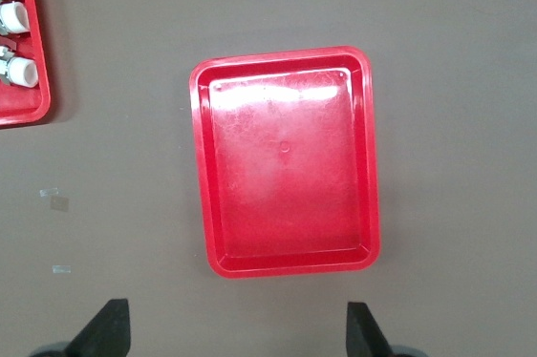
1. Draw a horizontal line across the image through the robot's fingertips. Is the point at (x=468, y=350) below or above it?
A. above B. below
B. below
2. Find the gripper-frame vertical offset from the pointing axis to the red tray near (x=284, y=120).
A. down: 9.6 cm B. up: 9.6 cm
B. up: 9.6 cm
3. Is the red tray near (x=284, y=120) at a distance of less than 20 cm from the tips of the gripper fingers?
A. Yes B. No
B. No
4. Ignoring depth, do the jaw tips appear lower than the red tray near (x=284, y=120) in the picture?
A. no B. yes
B. yes
